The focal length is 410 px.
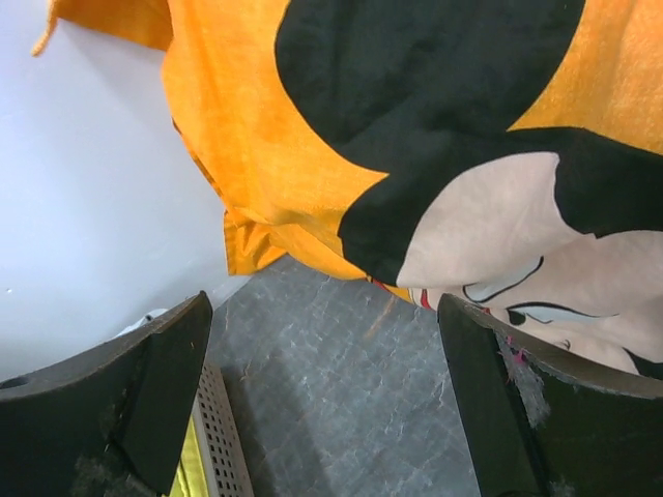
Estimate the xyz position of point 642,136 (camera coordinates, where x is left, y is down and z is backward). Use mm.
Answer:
(-92, -33, -117)

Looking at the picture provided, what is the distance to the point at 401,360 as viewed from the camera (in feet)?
1.26

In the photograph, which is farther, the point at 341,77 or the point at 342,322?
the point at 342,322

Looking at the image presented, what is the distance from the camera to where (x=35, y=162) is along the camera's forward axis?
13.75 inches

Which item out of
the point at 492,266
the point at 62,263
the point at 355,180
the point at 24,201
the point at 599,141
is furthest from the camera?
the point at 62,263

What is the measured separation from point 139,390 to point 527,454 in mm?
87

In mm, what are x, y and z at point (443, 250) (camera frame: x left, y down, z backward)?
(-65, 0, -230)

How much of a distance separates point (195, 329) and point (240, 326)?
38.3 cm

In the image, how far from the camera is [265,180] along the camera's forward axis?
0.28 m

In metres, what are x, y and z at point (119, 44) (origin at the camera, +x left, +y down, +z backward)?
(0.166, -0.163, -0.317)

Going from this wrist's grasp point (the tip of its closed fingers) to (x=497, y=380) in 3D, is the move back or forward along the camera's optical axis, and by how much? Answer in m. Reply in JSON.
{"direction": "back", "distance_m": 0.050}

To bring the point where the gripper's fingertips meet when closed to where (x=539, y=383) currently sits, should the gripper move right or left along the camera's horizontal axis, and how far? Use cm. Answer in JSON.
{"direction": "right", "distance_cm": 4.4}

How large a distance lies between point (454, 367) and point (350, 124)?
15.1 cm

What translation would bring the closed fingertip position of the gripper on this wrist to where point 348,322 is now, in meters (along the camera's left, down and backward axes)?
(-0.022, 0.057, -0.282)

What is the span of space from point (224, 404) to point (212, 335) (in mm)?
108

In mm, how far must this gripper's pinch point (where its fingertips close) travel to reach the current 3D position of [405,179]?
102

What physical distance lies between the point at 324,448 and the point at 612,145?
0.36m

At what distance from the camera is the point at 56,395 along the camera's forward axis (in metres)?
0.07

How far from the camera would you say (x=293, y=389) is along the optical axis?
0.43 meters

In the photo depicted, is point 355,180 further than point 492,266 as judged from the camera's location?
Yes

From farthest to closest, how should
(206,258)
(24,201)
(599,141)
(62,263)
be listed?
(206,258)
(62,263)
(24,201)
(599,141)

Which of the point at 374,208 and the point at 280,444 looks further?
the point at 280,444

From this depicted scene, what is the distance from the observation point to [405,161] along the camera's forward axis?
0.711 ft

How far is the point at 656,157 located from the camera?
0.382 feet

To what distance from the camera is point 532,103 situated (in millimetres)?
160

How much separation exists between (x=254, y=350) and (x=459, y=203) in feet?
1.12

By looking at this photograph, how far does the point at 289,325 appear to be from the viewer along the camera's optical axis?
0.47 meters
